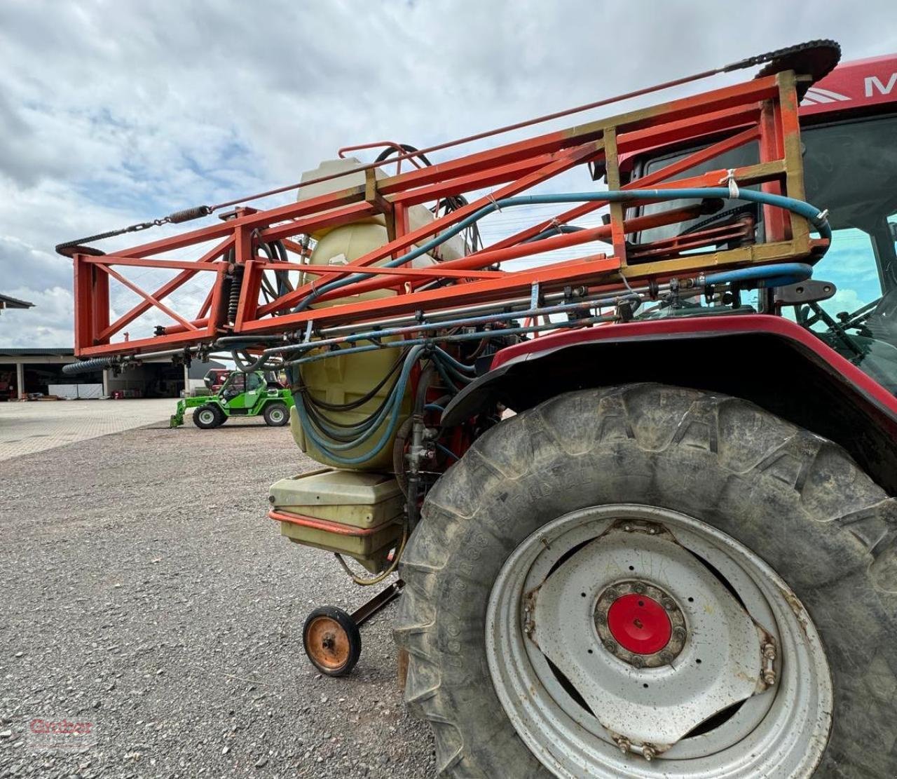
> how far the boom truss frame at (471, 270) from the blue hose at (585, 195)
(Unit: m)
0.55 metres
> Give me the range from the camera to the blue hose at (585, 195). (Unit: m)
2.00 metres
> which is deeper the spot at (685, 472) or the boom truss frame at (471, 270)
the boom truss frame at (471, 270)
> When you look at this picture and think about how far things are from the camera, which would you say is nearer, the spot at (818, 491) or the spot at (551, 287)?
the spot at (818, 491)
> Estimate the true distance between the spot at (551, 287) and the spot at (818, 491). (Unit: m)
1.01 metres
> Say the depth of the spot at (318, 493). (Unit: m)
2.78 metres
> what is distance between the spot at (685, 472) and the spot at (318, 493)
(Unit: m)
1.69 metres
